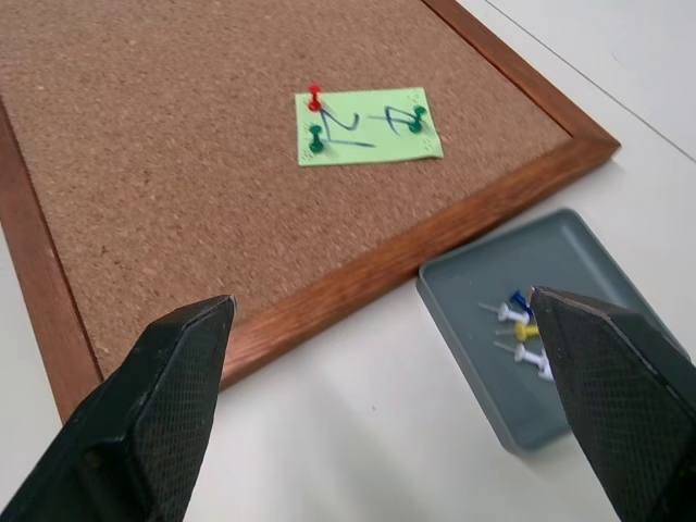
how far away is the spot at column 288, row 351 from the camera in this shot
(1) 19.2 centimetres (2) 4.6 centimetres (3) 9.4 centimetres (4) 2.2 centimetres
1
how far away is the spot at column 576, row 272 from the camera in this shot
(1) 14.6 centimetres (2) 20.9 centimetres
2
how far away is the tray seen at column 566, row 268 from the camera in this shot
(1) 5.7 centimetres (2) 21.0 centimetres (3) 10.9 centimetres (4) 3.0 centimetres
2
